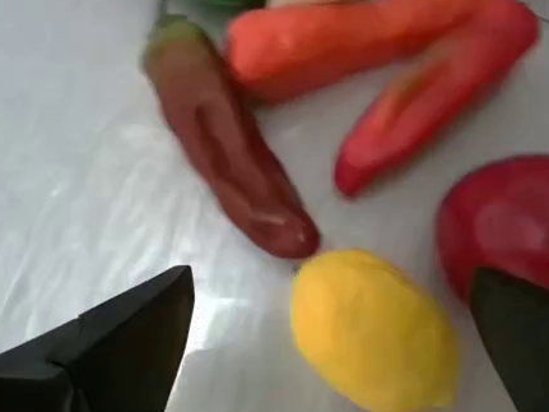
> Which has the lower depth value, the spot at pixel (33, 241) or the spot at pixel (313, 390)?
the spot at pixel (313, 390)
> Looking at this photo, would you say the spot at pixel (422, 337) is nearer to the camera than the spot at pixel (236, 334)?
yes
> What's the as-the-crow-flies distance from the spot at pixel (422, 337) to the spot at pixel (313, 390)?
63mm
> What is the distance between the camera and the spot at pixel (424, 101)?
178mm
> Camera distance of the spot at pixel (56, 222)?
203mm
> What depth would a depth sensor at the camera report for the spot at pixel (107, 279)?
193mm
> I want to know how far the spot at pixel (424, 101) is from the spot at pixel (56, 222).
181mm
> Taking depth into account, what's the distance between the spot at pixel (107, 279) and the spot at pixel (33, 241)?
42mm
